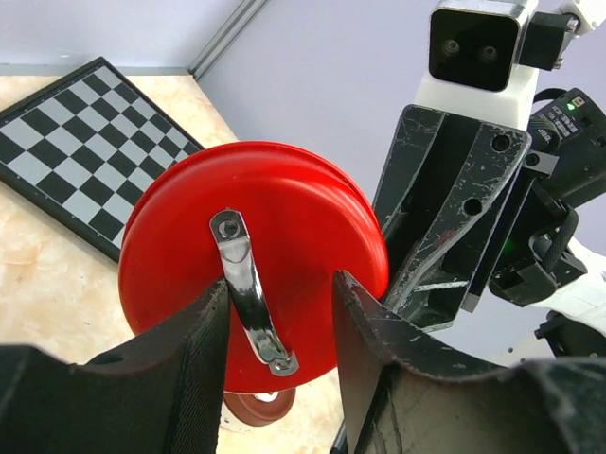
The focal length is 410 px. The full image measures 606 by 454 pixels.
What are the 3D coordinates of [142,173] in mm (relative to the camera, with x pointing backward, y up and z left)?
(-592, 79, 237)

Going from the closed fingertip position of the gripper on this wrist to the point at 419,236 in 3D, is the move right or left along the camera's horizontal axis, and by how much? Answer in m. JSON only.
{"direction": "right", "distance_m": 0.060}

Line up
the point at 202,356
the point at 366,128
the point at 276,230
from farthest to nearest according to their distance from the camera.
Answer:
1. the point at 366,128
2. the point at 276,230
3. the point at 202,356

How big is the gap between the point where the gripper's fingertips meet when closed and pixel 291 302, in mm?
13

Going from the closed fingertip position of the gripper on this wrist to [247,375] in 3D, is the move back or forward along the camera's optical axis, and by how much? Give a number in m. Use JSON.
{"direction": "forward", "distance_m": 0.019}

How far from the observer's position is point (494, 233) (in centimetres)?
21.6

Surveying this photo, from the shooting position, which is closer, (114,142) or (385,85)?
(114,142)

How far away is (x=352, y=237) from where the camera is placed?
5.90 inches

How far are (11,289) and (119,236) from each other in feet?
0.444

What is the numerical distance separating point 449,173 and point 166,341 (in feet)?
0.522

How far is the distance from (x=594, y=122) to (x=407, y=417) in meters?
0.253

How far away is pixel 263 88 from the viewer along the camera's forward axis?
902mm

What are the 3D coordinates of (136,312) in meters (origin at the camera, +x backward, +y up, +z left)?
(-0.153, -0.033, 0.064)

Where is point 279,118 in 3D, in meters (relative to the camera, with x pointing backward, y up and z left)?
(-0.911, 0.242, 0.053)

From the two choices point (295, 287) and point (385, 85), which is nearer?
point (295, 287)

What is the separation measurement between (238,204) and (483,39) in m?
0.143

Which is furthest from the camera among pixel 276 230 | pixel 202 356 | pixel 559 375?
pixel 276 230

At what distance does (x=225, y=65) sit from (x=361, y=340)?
93.5cm

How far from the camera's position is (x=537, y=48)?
0.191 m

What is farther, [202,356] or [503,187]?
[503,187]

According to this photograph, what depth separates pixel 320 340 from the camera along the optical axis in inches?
6.54

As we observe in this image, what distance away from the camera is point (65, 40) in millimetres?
579

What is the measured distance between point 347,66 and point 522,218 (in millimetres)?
618

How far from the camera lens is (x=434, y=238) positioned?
0.179 metres

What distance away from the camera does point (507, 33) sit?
18.6 cm

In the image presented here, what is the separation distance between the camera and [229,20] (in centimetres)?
85.1

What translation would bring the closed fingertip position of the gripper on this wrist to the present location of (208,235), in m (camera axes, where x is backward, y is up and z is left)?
(0.006, 0.016, 0.026)
